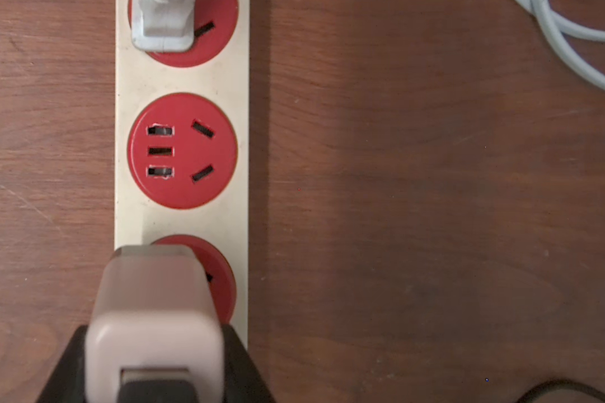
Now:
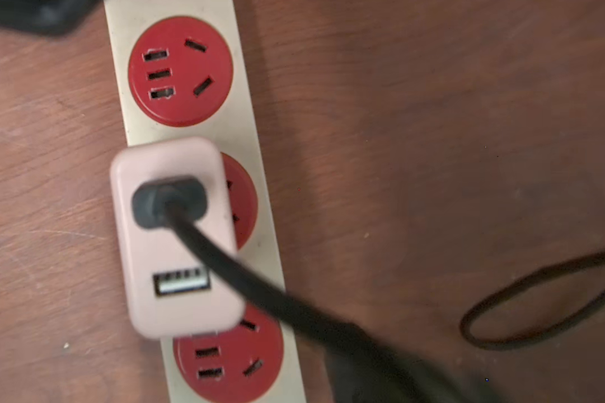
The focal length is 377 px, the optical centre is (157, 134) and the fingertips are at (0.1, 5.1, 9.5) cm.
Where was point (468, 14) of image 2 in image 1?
[427, 108]
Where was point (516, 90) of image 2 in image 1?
[442, 194]
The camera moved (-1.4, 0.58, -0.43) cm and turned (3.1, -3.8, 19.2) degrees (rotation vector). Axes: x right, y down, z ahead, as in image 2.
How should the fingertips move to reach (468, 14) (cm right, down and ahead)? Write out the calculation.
Match in image 1: (427, 108)
Lens distortion: small
Without the rotation = (427, 108) rotated by (-3.1, 3.8, -19.2) degrees = (442, 32)
Disparity in x = 442 - 468 = -26 px
Pixels from centre = 442 - 157 = 285 px
Depth = (focal length · move right - pixels from centre · move ahead) / disparity = (377 · (-1.4) - 285 · (-0.43)) / (-26) = (-527.8 - (-122.55)) / (-26) = -405.25 / (-26) = 15.6 cm
Right of the camera ≈ 12.9 cm
Down from the camera ≈ -4.6 cm
From the fingertips = (right, down, depth) - fingertips = (12.9, -4.6, 15.6) - (0.1, 5.1, 9.5) = (12.8, -9.7, 6.1) cm
If I closed now, would that point be between the fingertips? no
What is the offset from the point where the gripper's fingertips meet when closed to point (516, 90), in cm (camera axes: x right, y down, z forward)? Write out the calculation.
Match in image 1: (442, 194)
Lens distortion: small
Without the rotation = (442, 194) rotated by (-3.1, 3.8, -19.2) degrees = (492, 111)
Disparity in x = 492 - 516 = -24 px
Pixels from centre = 492 - 157 = 335 px
Depth = (focal length · move right - pixels from centre · move ahead) / disparity = (377 · (-1.4) - 335 · (-0.43)) / (-24) = (-527.8 - (-144.05)) / (-24) = -383.75 / (-24) = 16.0 cm
Right of the camera = (x - centre x) · depth / focal length = (516 - 157) · 16.0 / 377 = 15.2 cm
Down from the camera = (y - centre y) · depth / focal length = (90 - 134) · 16.0 / 377 = -1.9 cm
From the fingertips = (right, down, depth) - fingertips = (15.2, -1.9, 16.0) - (0.1, 5.1, 9.5) = (15.1, -7.0, 6.5) cm
If I closed now, would that point be between the fingertips? no
